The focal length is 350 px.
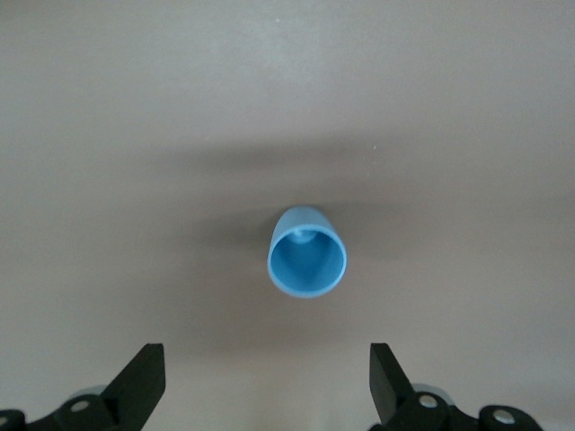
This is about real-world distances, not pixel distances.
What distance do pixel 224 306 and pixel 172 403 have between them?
0.202 metres

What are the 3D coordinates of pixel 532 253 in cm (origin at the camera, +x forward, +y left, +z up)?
(47.4, -33.3, -4.7)

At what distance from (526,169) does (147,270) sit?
0.501 metres

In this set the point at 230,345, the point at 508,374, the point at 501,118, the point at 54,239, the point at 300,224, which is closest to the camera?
the point at 300,224

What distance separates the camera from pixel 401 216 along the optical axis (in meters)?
0.446

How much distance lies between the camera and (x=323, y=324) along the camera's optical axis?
50.2cm

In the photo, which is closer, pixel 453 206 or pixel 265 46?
pixel 265 46

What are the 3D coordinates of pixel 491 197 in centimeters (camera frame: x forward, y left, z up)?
(44.2, -25.8, 2.7)

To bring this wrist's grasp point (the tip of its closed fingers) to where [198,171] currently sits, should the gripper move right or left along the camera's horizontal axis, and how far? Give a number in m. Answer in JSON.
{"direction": "left", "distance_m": 0.099}

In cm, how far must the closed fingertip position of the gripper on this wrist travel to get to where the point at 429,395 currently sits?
8.0

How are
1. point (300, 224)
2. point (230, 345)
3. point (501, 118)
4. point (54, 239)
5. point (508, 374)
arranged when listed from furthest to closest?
point (508, 374)
point (230, 345)
point (54, 239)
point (501, 118)
point (300, 224)

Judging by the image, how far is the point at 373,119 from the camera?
401 millimetres

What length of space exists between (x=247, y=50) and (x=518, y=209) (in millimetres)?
390

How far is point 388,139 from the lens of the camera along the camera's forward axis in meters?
0.410

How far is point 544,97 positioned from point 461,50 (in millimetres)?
118

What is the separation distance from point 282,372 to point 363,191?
0.303 m

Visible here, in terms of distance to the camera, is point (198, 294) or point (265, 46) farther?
point (198, 294)

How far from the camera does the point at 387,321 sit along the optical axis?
504 millimetres

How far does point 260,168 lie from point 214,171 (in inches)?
2.19

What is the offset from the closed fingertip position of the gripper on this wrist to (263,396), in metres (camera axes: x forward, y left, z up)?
(0.383, 0.032, -0.218)

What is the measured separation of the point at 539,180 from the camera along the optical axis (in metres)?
0.436

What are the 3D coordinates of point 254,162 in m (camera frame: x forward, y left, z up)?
(0.413, 0.042, 0.067)

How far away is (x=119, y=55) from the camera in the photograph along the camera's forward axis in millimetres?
365

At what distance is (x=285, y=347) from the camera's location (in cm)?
51.4

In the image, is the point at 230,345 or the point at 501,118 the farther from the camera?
the point at 230,345

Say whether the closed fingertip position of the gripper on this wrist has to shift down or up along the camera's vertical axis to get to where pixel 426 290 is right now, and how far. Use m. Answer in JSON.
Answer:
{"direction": "down", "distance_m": 0.038}

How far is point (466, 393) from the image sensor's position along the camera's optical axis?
1.850ft
